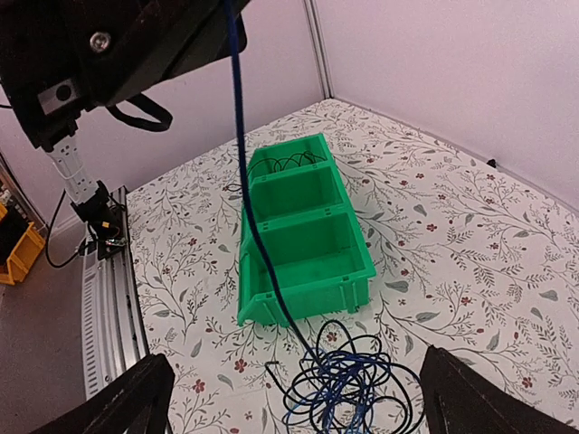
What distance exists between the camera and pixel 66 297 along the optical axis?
522 millimetres

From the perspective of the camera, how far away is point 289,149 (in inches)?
24.17

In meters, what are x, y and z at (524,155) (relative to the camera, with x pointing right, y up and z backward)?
(0.458, 0.118, -0.478)

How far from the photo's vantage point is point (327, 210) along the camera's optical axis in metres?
0.43

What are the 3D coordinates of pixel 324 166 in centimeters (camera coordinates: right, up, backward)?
(5.6, 8.1, -50.9)

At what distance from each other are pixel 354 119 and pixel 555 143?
1.696ft

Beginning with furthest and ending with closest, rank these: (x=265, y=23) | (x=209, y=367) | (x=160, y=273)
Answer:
1. (x=265, y=23)
2. (x=160, y=273)
3. (x=209, y=367)

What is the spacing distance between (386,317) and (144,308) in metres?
0.38

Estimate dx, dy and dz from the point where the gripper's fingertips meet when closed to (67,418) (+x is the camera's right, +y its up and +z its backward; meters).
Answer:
(-0.057, 0.002, 0.043)

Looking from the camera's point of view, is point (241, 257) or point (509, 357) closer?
point (509, 357)

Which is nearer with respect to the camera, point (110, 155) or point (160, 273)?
point (160, 273)

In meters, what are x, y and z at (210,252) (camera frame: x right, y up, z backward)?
(-0.142, -0.066, -0.532)

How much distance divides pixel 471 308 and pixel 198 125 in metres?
0.82

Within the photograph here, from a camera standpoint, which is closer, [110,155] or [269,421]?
[269,421]

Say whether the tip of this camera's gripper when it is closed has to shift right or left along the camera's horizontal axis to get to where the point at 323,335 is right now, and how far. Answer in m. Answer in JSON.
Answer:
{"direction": "right", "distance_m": 0.040}

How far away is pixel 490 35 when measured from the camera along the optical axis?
41.3 centimetres

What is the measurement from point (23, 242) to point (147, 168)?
1.411 ft

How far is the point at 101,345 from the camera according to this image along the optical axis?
1.364 ft

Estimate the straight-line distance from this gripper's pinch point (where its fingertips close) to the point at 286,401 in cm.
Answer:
27.3

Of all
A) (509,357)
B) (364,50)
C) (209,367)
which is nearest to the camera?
(509,357)

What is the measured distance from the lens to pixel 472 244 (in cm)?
41.2

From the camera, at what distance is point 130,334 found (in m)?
0.43

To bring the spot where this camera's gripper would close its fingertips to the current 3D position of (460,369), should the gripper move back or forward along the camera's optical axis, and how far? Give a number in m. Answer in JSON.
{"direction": "back", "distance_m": 0.020}

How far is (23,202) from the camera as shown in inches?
26.36

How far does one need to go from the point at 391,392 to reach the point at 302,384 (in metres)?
0.10

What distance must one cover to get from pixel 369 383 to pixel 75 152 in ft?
1.87

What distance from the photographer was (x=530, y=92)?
15.85 inches
